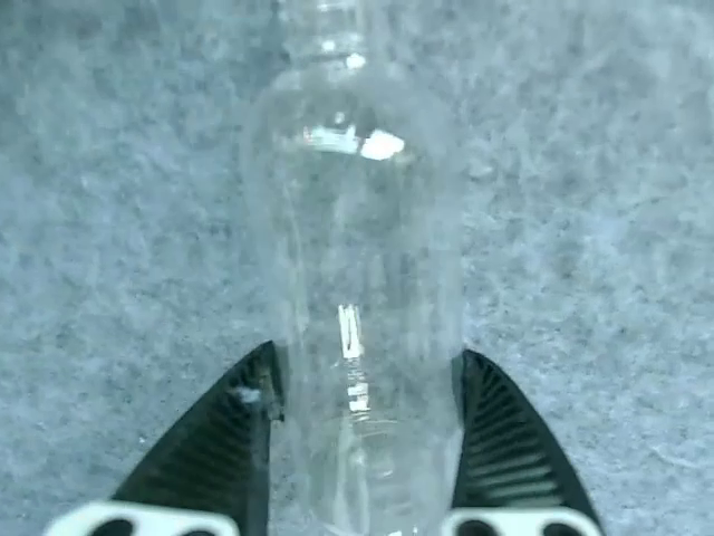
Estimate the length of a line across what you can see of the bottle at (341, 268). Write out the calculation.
Real span ≈ 5.0 cm
Endpoints: (265, 277), (460, 255)
Apparent span = √((460 − 265)² + (277 − 255)²) = 196 px
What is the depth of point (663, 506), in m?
0.156
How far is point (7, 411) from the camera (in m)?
0.149
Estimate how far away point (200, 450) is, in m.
0.088
